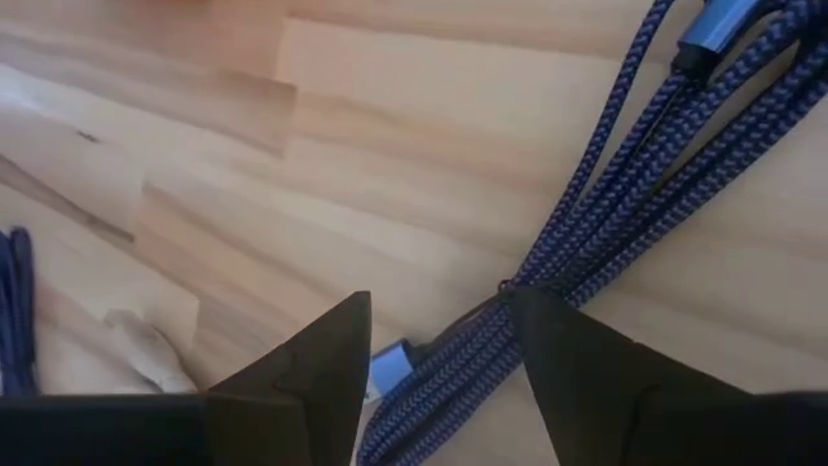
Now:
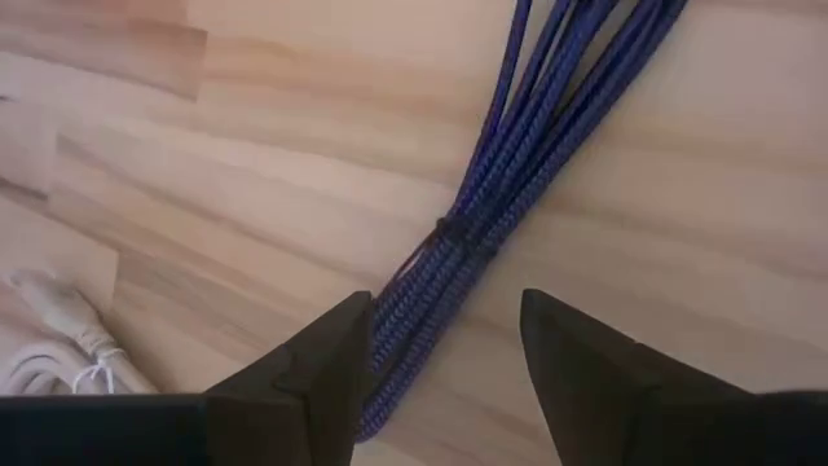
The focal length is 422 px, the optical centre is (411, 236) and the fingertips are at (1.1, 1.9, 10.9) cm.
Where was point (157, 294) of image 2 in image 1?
[237, 345]
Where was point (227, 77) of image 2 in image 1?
[315, 135]
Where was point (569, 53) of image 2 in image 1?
[669, 144]
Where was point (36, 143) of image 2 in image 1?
[123, 185]
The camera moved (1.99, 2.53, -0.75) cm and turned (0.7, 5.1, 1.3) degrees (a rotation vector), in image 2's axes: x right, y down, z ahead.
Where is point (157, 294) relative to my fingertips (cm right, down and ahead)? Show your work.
Match in image 1: (237, 345)
Lens distortion: small
Without the rotation = (237, 345) rotated by (-0.7, -5.1, -1.3) degrees = (193, 360)
Shift in y = 360 - 294 = 66 px
Pixels from centre = 360 - 236 = 124 px
Depth = (focal length · move down - pixels from centre · move ahead) / shift = (422 · 2.53 - 124 · (-0.75)) / 66 = (1067.66 - (-93)) / 66 = 1160.66 / 66 = 17.6 cm
Right of the camera = (x - centre x) · depth / focal length = (157 - 411) · 17.6 / 422 = -10.6 cm
Down from the camera = (y - centre y) · depth / focal length = (294 - 236) · 17.6 / 422 = 2.4 cm
From the fingertips = (right, down, depth) - fingertips = (-10.6, 2.4, 17.6) - (1.1, 1.9, 10.9) = (-11.7, 0.5, 6.7) cm
Between the fingers? no
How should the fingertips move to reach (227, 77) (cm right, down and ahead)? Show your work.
Match in image 1: (315, 135)
Lens distortion: small
Without the rotation = (315, 135) rotated by (-0.7, -5.1, -1.3) degrees = (273, 141)
Shift in y = 141 - 77 = 64 px
Pixels from centre = 141 - 236 = -95 px
Depth = (focal length · move down - pixels from centre · move ahead) / shift = (422 · 2.53 - (-95) · (-0.75)) / 64 = (1067.66 - 71.25) / 64 = 996.41 / 64 = 15.6 cm
Right of the camera ≈ -6.9 cm
Down from the camera ≈ -6.0 cm
From the fingertips = (right, down, depth) - fingertips = (-6.9, -6.0, 15.6) - (1.1, 1.9, 10.9) = (-8.0, -7.9, 4.7) cm
Between the fingers? no
